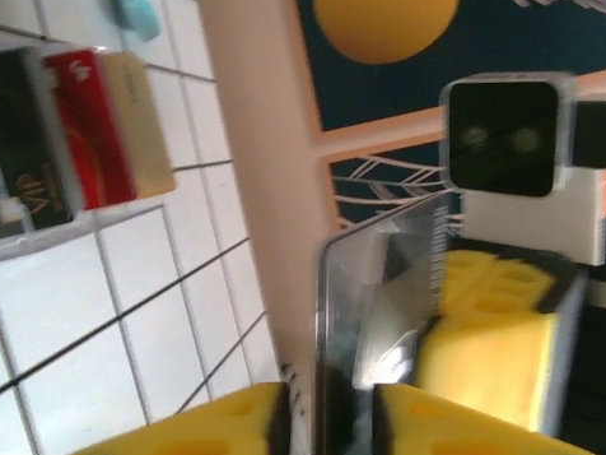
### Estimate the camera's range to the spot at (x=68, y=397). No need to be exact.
About 31 centimetres

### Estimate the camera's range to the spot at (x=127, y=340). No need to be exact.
About 38 centimetres

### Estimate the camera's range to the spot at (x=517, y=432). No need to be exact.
About 7 centimetres

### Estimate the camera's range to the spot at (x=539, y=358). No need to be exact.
About 12 centimetres

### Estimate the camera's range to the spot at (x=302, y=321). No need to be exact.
About 72 centimetres

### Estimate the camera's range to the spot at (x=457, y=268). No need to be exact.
About 16 centimetres

